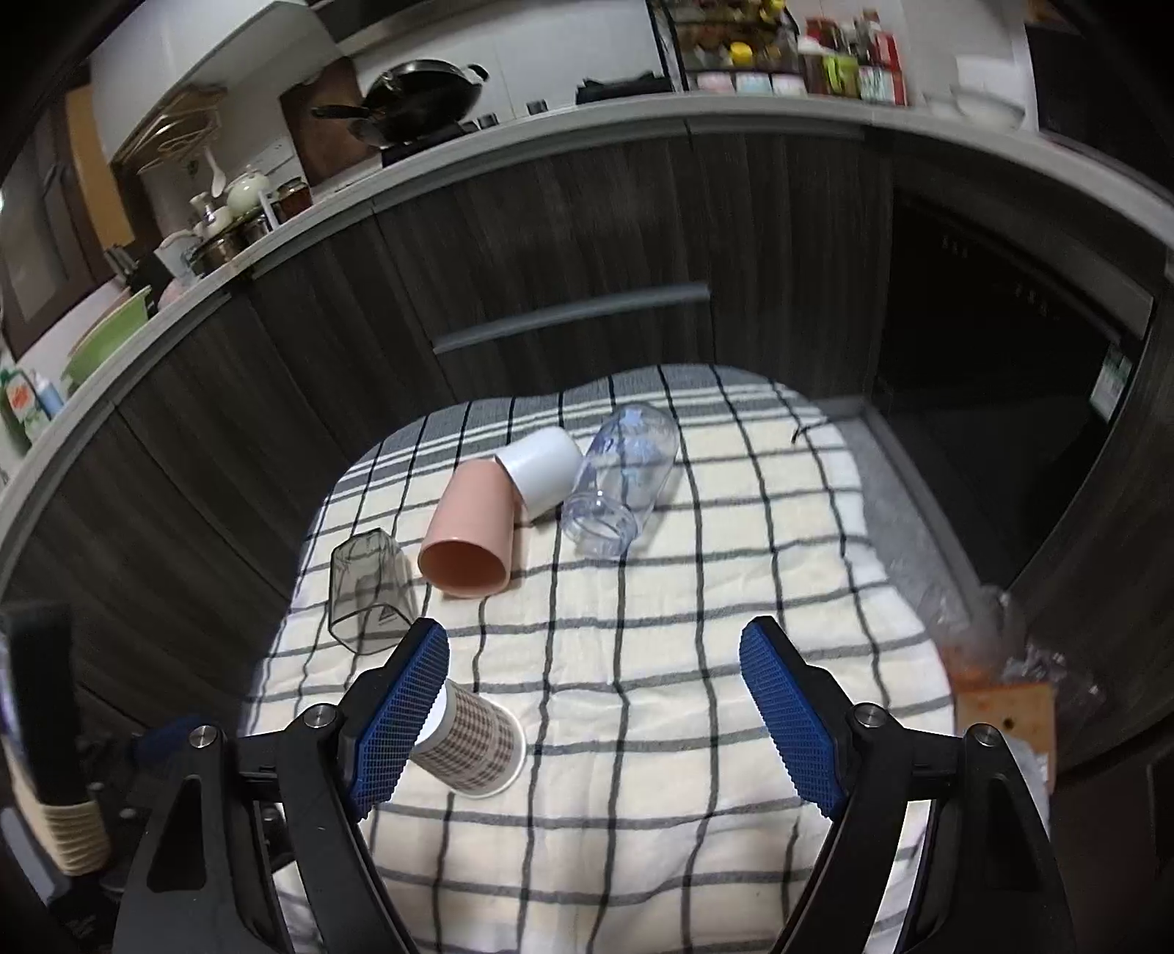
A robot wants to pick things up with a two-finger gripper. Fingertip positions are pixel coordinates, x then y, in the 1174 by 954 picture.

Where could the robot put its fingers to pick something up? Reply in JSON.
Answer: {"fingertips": [[577, 462], [674, 484]]}

